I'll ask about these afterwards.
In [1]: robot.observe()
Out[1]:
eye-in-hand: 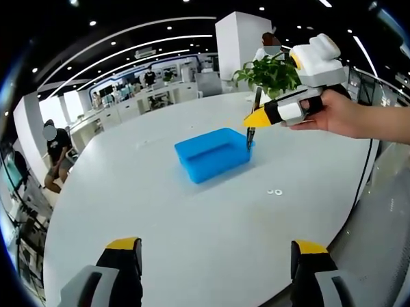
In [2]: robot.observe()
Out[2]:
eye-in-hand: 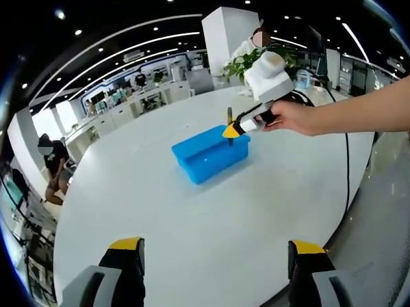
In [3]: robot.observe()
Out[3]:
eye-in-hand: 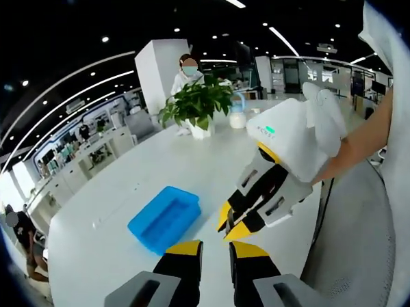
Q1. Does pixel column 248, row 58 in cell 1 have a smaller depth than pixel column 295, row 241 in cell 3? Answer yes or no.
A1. no

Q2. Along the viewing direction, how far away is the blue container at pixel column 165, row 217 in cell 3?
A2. roughly 35.6 cm

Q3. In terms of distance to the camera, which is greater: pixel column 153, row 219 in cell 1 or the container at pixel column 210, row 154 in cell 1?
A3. the container at pixel column 210, row 154 in cell 1

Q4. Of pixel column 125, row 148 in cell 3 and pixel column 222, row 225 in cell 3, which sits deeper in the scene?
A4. pixel column 125, row 148 in cell 3

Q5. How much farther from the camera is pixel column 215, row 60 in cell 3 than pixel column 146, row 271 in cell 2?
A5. 452.4 cm

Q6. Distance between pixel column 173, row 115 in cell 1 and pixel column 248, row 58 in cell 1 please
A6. roughly 258.3 cm

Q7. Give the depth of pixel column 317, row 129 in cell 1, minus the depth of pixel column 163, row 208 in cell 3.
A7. -18.9 cm

